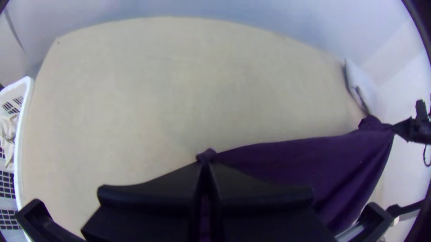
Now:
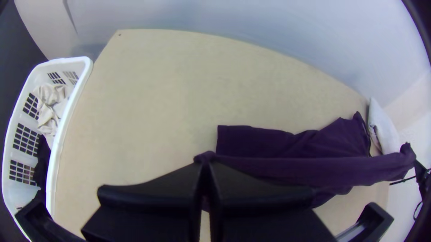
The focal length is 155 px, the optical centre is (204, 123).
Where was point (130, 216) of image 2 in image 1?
on the gripper
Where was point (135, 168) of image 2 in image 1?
[89, 193]
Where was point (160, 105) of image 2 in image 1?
[99, 111]
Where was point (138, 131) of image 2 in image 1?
[81, 148]
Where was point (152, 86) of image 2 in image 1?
[90, 90]
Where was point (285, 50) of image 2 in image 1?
[241, 23]
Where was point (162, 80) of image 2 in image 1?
[99, 80]
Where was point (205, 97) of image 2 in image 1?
[151, 88]
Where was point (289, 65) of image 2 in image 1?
[247, 35]
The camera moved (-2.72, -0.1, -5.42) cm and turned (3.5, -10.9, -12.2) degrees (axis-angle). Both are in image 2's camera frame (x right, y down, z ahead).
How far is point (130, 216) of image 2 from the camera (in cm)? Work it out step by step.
Match in image 1: it moves with the camera, so can't triangulate
Depth by eye ≈ 3.7 cm
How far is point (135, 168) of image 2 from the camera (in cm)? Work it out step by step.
Match in image 1: (89, 193)
Lens distortion: too large to triangulate
Depth by eye ≈ 22.1 cm
